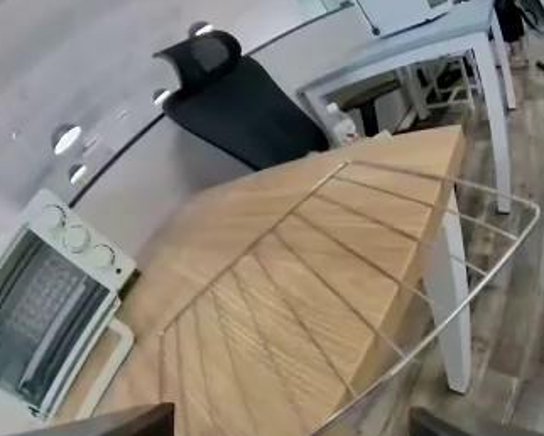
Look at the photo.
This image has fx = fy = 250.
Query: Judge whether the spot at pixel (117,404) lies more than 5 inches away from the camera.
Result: yes
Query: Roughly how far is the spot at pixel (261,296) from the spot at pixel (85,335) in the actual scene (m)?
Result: My estimate is 0.461 metres.
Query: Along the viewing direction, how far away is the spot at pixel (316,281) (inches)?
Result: The depth is 7.3 inches.
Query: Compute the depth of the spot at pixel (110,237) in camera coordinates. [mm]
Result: 710 millimetres from the camera.
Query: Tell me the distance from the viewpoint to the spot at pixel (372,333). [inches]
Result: The camera is 4.9 inches from the spot at pixel (372,333).
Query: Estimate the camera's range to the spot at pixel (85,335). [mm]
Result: 425 millimetres or so.
